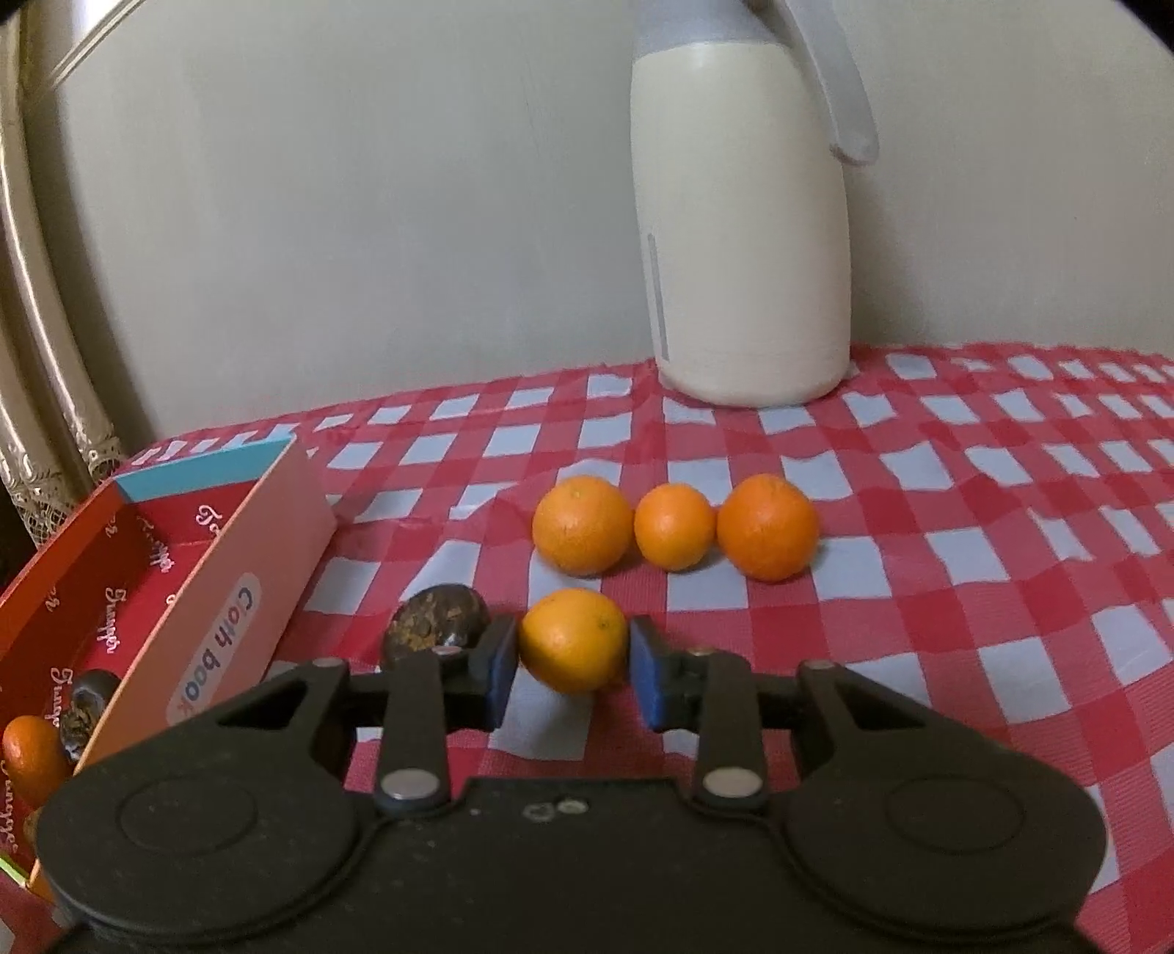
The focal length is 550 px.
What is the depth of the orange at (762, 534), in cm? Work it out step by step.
True size ≈ 3.5 cm
Edges: (733, 564), (803, 494)
Size in the image = √((803 − 733)² + (564 − 494)²) = 99 px
Depth = focal length × true size ÷ size in the image = 550 × 3.5 ÷ 99 = 19.4 cm
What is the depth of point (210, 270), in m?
0.42
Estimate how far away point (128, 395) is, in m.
0.52
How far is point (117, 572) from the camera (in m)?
0.25
